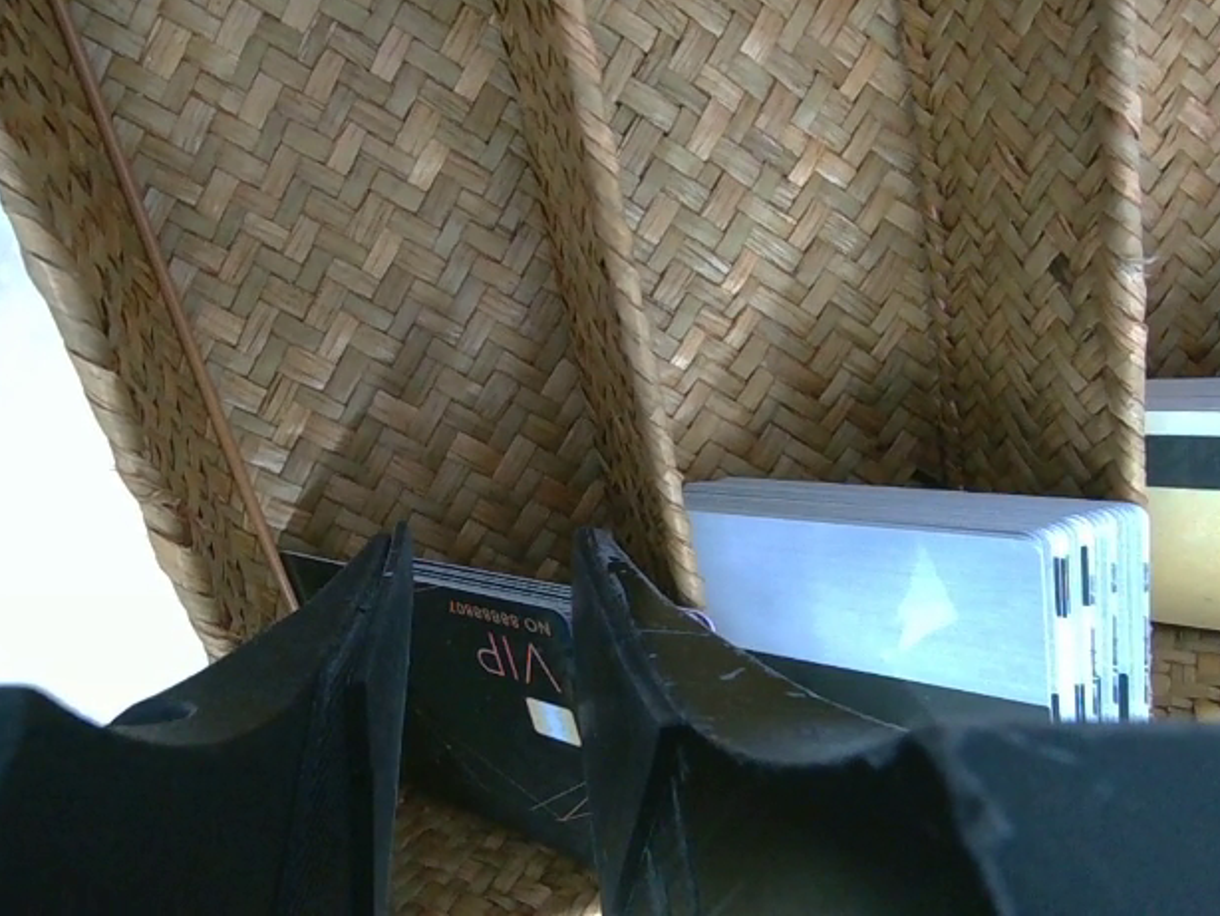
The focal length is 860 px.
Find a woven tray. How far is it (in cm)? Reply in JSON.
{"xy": [430, 239], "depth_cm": 18.8}
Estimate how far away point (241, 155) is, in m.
0.178
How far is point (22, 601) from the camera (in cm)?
20.4
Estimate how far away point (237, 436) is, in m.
0.194
